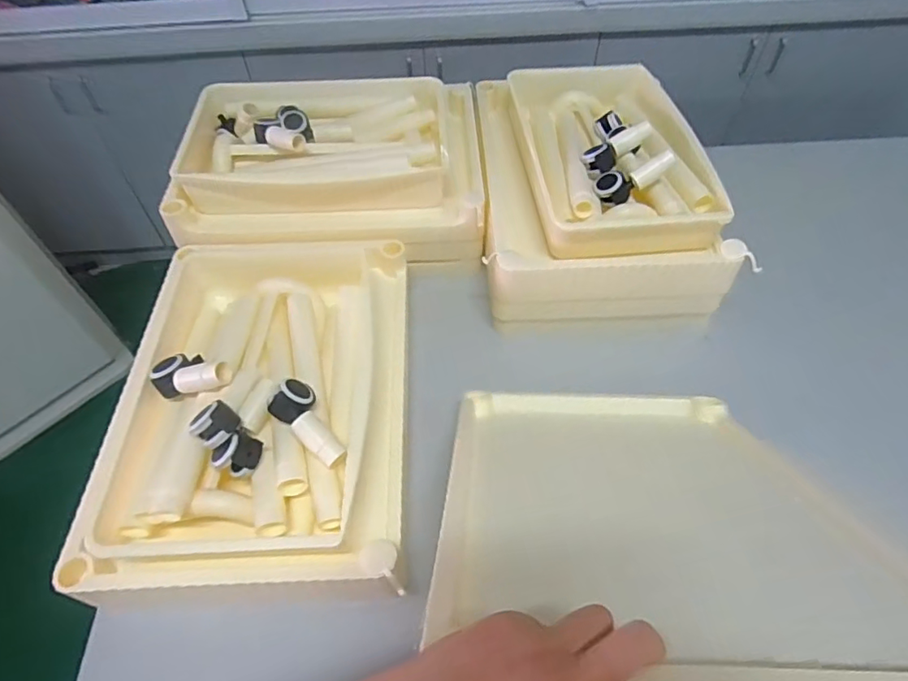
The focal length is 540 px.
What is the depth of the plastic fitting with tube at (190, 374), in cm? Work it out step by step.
Edge pixels: (150, 381), (227, 366)
Physical size ~ 8.7 cm
Size in the image = sqrt((227 - 150)**2 + (381 - 366)**2) = 78 px
Depth = focal length * physical size / size in the image = 540 * 8.7 / 78 = 60.2 cm
